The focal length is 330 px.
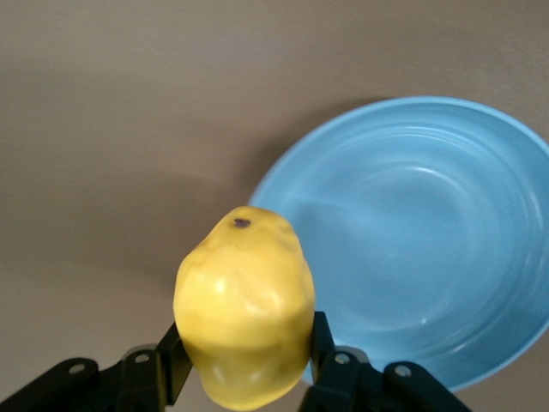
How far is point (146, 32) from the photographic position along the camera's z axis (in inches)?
7.20

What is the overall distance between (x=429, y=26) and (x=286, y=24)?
7.7 cm

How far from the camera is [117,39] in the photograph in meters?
0.185

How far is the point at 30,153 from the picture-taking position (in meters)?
0.207

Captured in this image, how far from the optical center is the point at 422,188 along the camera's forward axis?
0.203 metres

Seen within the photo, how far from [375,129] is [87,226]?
195 millimetres

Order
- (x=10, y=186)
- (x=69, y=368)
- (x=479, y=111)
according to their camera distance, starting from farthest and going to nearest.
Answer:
1. (x=10, y=186)
2. (x=479, y=111)
3. (x=69, y=368)

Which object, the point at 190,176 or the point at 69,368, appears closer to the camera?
the point at 69,368

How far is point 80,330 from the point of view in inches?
9.77

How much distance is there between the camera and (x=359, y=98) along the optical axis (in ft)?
0.625

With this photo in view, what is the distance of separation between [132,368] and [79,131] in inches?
6.07

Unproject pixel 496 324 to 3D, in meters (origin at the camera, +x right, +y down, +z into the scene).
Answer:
(0.150, 0.080, 0.224)

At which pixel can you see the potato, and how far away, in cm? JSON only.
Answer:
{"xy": [244, 300], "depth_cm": 12.0}

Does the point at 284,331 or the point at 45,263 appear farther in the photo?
the point at 45,263

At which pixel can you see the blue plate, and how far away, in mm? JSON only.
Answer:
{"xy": [420, 233], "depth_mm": 212}

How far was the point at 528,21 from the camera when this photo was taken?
0.176 m

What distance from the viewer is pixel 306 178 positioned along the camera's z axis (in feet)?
0.649

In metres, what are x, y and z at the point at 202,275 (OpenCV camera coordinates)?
(-0.027, 0.025, 0.123)

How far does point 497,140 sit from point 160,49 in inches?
7.80
